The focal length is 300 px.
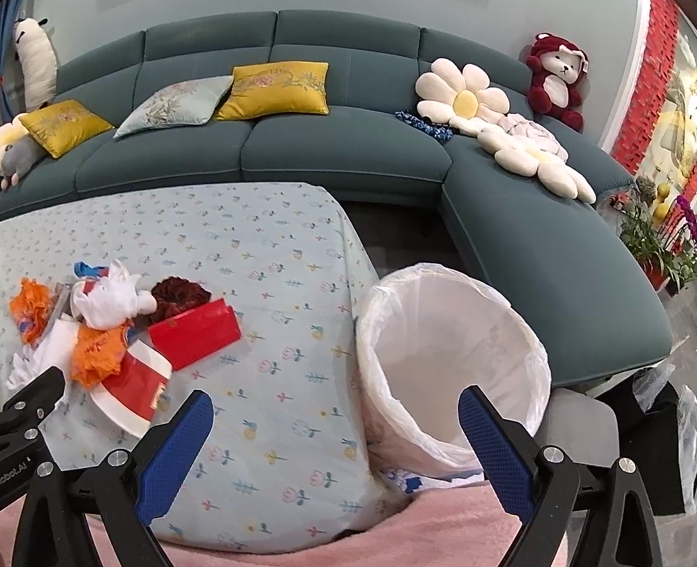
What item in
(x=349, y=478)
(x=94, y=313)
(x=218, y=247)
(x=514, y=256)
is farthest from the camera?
(x=514, y=256)

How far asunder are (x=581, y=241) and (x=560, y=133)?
1.021 m

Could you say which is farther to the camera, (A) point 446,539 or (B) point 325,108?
(B) point 325,108

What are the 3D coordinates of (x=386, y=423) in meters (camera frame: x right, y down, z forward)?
(0.036, 0.127, 0.258)

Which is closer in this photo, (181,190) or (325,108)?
(181,190)

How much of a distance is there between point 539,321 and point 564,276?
0.146 meters

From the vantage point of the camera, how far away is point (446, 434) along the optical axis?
1.410ft

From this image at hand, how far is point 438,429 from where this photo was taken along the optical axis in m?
0.441

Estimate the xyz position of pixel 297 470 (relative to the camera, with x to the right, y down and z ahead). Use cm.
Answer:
(-4.6, 16.8, 23.6)

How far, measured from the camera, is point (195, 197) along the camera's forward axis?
520 millimetres

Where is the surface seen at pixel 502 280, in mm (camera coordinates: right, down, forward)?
(352, -12, 634)

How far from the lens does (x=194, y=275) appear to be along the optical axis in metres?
0.383

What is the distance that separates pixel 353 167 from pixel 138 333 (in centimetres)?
81.0

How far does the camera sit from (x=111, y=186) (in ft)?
2.624

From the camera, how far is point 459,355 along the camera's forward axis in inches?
18.34

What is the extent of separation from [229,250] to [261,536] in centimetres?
37.0

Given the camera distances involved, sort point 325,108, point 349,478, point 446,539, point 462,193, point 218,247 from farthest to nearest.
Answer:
point 325,108
point 462,193
point 218,247
point 349,478
point 446,539

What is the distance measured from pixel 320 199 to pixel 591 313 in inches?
24.46

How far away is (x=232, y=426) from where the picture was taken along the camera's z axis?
25.6 cm

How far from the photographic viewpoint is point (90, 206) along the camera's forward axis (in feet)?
1.593

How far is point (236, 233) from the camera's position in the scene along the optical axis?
0.453 meters

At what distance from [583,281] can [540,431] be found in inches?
14.14

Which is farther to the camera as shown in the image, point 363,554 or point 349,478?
point 349,478
